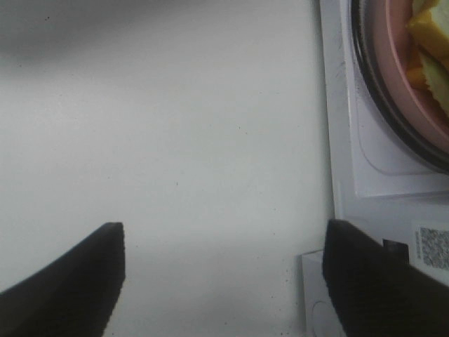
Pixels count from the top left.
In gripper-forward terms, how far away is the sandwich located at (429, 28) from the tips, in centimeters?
16.1 cm or so.
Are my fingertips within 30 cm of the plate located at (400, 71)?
Yes.
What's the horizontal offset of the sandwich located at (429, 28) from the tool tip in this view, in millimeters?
148 mm right, roughly.
